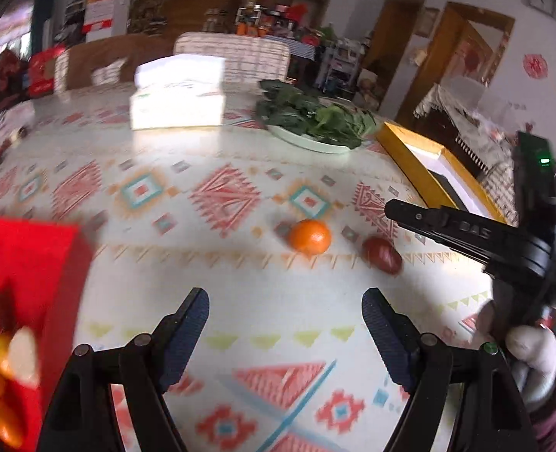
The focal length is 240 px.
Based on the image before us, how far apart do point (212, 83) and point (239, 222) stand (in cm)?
24.0

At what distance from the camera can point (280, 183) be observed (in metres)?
0.273

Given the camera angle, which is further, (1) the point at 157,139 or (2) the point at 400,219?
(1) the point at 157,139

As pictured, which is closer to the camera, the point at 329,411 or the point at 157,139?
the point at 329,411

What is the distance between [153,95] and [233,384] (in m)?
0.346

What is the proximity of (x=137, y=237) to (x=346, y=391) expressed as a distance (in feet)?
0.687

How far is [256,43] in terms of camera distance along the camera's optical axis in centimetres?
64.5

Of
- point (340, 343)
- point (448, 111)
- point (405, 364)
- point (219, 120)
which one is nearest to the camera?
point (405, 364)

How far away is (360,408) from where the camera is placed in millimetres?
126

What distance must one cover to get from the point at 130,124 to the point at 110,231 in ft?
0.743

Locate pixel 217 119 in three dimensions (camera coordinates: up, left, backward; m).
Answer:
(0.159, 0.093, -0.323)

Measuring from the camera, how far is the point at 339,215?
259 mm

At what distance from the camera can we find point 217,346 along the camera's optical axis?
0.465 ft

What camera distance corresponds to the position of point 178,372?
2.78 inches

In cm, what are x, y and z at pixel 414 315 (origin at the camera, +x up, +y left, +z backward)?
(-8.7, -13.1, -18.9)

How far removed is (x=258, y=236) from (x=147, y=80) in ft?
0.947

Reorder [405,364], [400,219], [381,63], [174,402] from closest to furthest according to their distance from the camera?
[405,364], [174,402], [400,219], [381,63]

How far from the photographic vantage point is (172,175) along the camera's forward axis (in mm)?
242

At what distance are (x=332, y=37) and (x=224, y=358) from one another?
14.716 ft

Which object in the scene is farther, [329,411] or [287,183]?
[287,183]

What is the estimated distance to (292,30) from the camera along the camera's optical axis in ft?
6.986

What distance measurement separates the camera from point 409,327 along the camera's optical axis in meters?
0.075

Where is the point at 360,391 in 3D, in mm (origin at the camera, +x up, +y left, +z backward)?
(-123, -60, -135)
